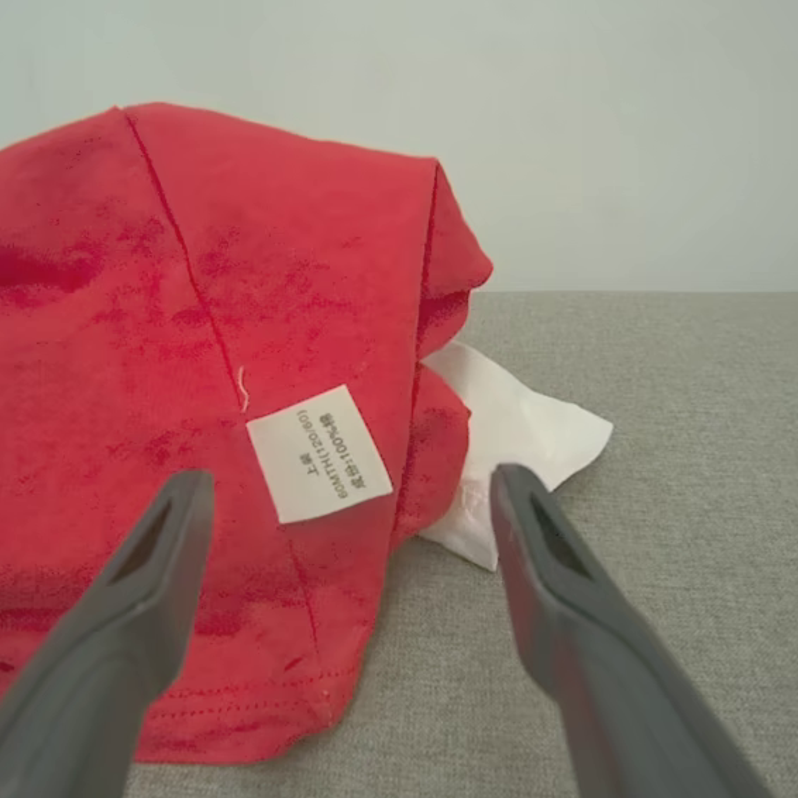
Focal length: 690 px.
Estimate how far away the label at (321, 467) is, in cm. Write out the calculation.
True size ≈ 2.6 cm
Edge pixels: (297, 404), (338, 510)
Apparent size = √((338 − 297)² + (510 − 404)²) = 114 px
Distance = focal length × true size ÷ apparent size = 690 × 2.6 ÷ 114 = 15.7 cm
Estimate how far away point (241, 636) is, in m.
0.18
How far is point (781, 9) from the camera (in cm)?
44.4
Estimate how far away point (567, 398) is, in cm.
29.2
